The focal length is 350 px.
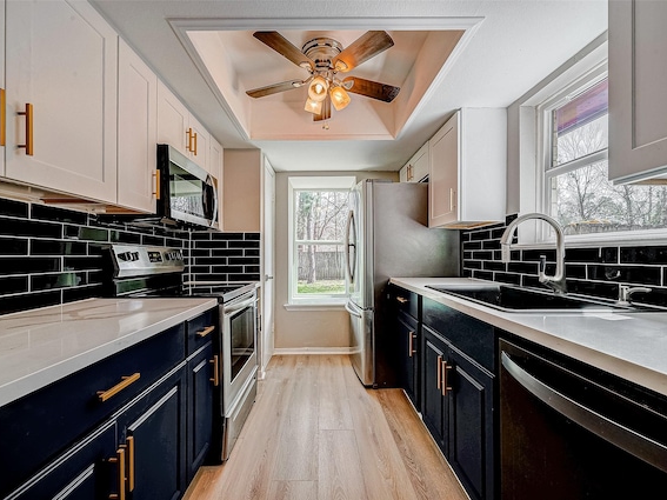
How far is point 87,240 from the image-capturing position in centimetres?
166

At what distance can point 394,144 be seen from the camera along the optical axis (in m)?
3.01

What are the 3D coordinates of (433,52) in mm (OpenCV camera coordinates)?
(551, -1094, 1965)

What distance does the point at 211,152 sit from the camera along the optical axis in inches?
108

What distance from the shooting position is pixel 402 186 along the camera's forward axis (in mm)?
2941

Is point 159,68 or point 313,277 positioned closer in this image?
point 159,68

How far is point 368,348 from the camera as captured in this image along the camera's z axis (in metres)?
2.89

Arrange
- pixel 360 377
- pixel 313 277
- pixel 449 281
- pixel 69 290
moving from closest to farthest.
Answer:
pixel 69 290 → pixel 449 281 → pixel 360 377 → pixel 313 277

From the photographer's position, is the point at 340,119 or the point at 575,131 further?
the point at 340,119

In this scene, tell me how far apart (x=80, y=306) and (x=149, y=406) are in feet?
2.05

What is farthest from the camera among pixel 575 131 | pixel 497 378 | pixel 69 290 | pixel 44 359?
pixel 575 131

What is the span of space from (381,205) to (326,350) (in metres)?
1.81

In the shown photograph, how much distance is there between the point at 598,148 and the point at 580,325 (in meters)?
1.16

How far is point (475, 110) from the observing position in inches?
92.2

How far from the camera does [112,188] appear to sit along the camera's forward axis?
55.7 inches

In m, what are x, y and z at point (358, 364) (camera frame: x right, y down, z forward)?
(0.21, 1.01, 3.12)

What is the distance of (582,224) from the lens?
185 centimetres

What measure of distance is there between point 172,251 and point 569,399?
7.93ft

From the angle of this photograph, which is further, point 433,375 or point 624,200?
point 433,375

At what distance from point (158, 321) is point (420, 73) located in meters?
2.05

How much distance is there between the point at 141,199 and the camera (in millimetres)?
1654

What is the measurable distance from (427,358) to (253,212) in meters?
1.91

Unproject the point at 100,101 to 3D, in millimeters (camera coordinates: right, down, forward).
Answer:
(-911, -579, 1340)
